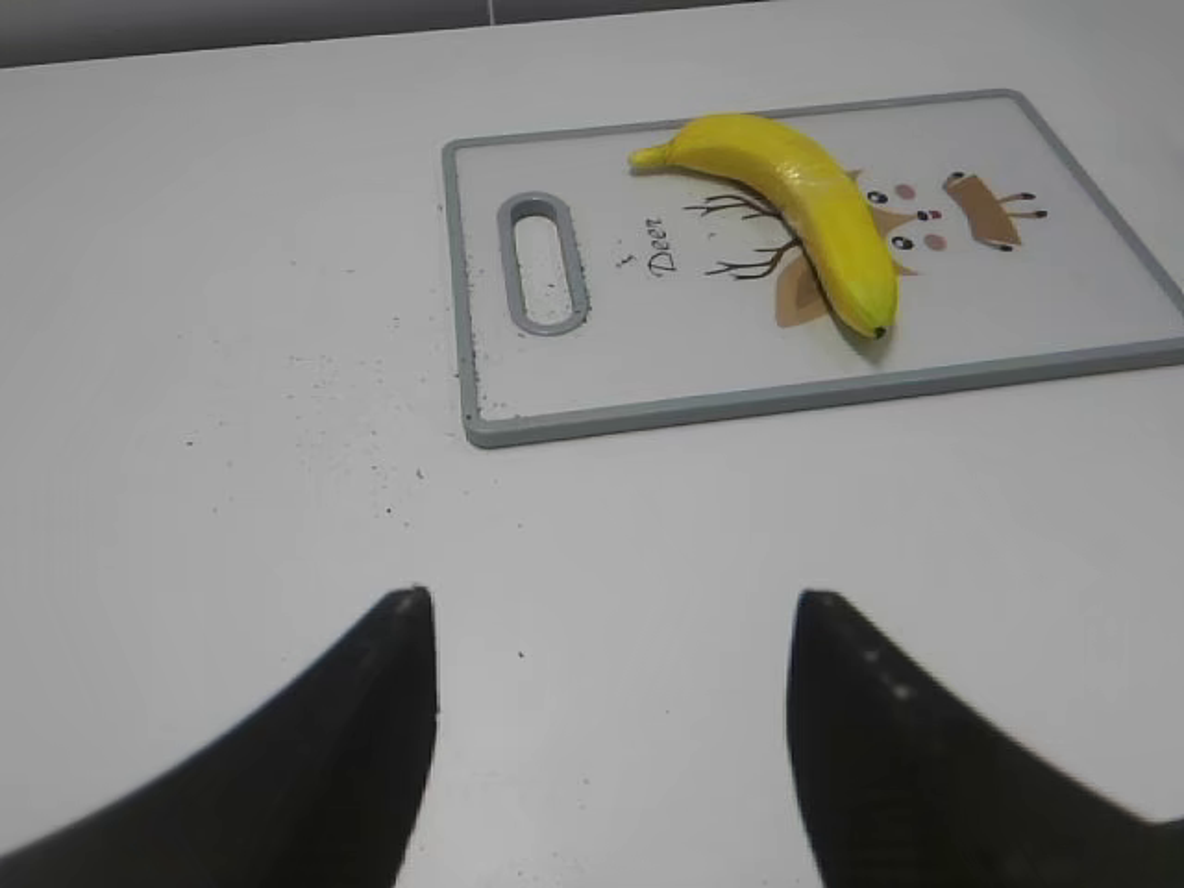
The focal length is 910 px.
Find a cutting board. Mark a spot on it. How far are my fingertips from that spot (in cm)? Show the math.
Where the fingertips would meet: pixel (612, 663), depth ≈ 12.0 cm
Cutting board: pixel (611, 396), depth ≈ 42.3 cm
Forward = object depth - fingertip depth = 42.3 - 12.0 = 30.3 cm
Right of the fingertips ≈ 0.5 cm
Down from the fingertips ≈ -4.2 cm
Distance = √(forward² + right² + down²) = √(30.3² + 0.5² + (-4.2)²) = 30.6 cm
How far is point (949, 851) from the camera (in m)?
0.071
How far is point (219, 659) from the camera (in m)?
0.352
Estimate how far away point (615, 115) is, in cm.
56.9
